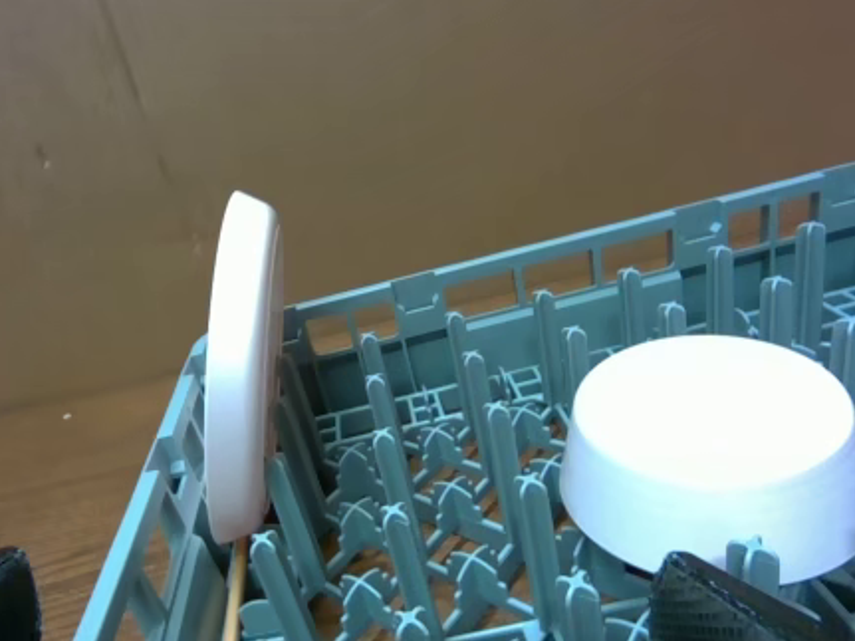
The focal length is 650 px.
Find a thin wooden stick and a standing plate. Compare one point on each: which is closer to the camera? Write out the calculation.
Thin wooden stick: at (233, 630), depth ≈ 30.3 cm
Standing plate: at (243, 362), depth ≈ 26.2 cm
Comparison: 26.2 < 30.3
Closer to the camera: standing plate
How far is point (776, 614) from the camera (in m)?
0.072
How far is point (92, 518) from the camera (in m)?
0.463
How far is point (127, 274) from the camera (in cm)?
61.2
